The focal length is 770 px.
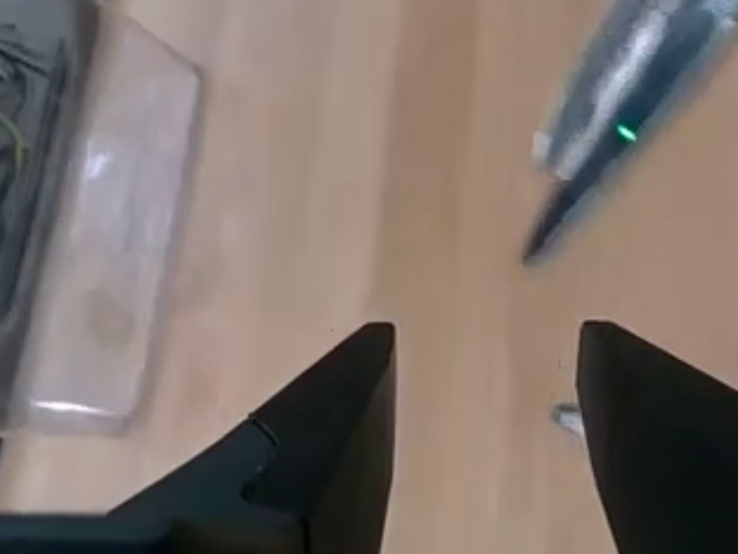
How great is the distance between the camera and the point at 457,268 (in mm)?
316

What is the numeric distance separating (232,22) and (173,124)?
0.242ft

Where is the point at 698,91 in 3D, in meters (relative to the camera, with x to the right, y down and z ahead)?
(0.118, -0.066, 0.264)

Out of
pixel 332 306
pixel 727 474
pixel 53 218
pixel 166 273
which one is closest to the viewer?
pixel 727 474

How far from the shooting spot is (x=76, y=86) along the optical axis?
0.411 metres

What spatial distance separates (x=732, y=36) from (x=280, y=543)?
26.8cm

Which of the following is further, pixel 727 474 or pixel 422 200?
pixel 422 200

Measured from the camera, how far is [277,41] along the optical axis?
43.9 cm

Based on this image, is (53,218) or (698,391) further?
(53,218)

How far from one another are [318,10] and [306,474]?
395mm

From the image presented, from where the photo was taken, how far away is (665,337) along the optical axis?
25.1cm

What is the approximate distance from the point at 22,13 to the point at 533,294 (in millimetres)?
380

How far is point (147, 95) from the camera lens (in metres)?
0.453

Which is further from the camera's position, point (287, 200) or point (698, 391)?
point (287, 200)

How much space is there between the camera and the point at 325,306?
360 millimetres

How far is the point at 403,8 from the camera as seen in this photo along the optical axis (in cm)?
37.8

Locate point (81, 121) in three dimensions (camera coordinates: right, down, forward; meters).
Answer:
(-0.152, -0.083, 0.413)

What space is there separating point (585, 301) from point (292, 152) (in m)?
0.192

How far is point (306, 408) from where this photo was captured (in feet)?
0.256

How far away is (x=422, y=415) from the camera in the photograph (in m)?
0.309

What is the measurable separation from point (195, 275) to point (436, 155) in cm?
16.6

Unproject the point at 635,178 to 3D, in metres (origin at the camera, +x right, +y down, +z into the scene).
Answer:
(0.097, -0.036, 0.273)

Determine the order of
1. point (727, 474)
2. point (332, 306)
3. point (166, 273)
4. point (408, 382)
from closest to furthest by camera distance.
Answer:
point (727, 474), point (408, 382), point (332, 306), point (166, 273)
